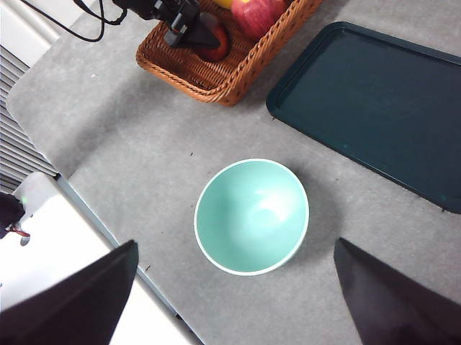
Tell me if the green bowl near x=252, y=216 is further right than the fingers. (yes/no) yes
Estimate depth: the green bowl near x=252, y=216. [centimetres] about 37.7 cm
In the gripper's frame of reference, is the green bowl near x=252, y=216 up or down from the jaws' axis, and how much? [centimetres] 11.3 cm down
